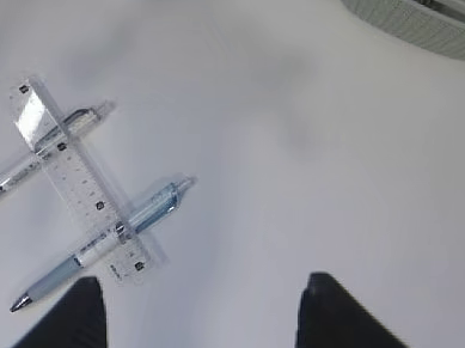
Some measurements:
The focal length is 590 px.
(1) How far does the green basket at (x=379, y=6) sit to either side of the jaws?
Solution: Best guess: 4.9 in right.
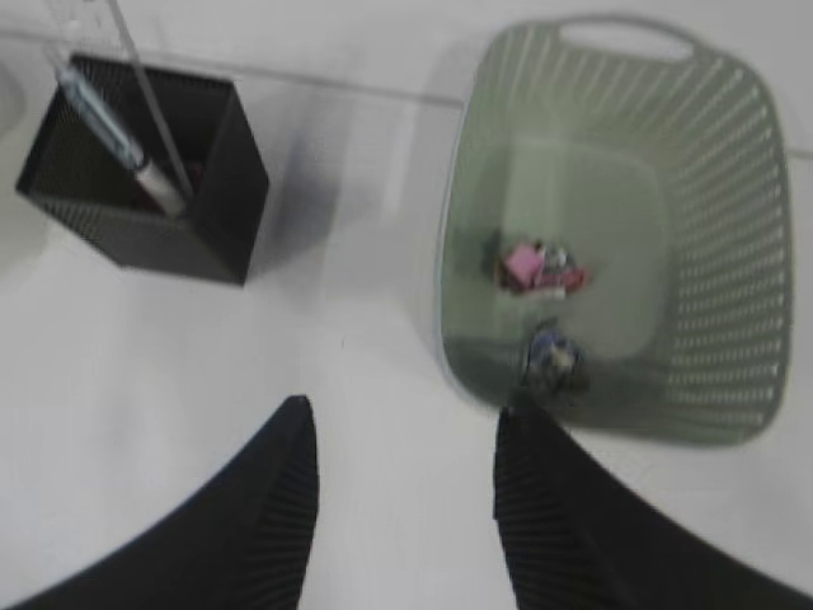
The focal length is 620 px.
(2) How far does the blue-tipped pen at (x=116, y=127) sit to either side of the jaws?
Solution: Best guess: 4.9 in left.
